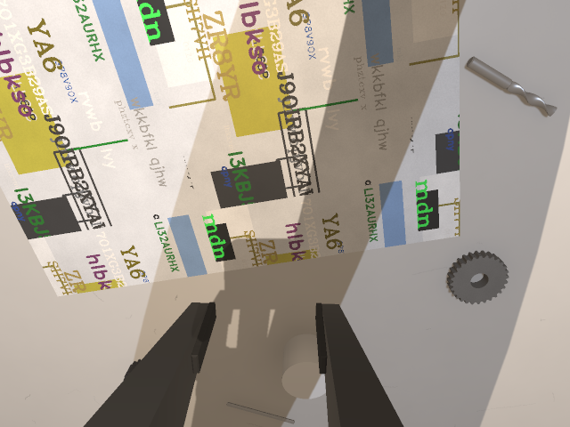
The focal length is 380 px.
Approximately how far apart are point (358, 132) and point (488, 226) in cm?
11.4

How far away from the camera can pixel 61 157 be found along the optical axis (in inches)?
9.83

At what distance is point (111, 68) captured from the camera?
0.743ft

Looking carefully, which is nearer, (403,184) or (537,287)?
(403,184)

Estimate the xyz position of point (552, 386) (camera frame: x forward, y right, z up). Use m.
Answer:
(0.317, 0.229, -0.148)

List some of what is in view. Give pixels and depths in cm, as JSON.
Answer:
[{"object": "gear", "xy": [473, 268], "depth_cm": 26.4}, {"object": "cylinder", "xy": [302, 367], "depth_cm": 27.8}]

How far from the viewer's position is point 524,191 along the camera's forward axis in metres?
0.25

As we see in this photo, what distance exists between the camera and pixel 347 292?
284mm

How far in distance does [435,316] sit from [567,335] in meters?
0.11

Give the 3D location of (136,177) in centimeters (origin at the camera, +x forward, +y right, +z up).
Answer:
(25.3, -9.6, 2.3)

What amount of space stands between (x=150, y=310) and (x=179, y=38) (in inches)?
7.63

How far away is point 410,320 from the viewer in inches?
11.55

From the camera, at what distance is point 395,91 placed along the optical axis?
225 millimetres

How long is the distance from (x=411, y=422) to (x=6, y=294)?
1.141 feet

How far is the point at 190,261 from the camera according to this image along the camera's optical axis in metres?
0.28

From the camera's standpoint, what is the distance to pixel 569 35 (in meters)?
0.21

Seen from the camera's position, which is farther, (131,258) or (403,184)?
(131,258)
